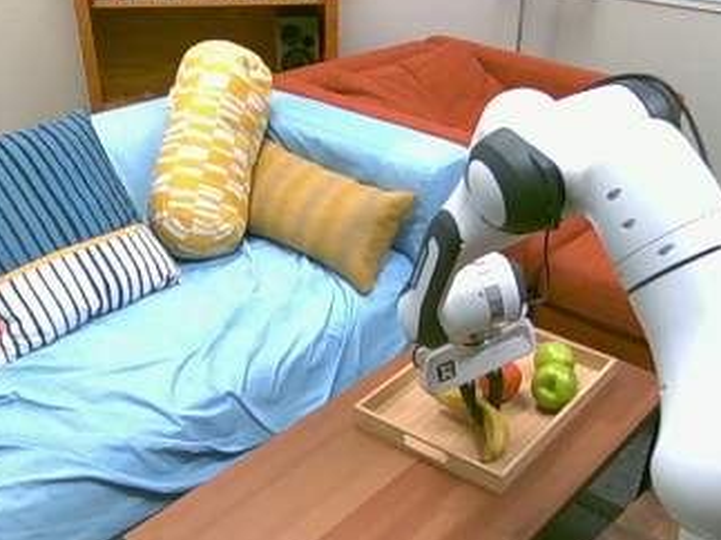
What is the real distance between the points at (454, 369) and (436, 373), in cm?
3.1
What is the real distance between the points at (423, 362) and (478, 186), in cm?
38.8
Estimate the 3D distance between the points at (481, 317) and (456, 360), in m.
0.172
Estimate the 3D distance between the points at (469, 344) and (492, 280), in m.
0.171
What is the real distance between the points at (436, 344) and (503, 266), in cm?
14.1
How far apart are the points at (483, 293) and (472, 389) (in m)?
0.248
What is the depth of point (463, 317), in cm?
117.7
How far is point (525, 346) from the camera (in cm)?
139.4
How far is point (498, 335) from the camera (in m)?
1.367
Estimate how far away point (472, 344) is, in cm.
133.7
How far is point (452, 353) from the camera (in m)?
1.340
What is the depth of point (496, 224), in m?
1.009
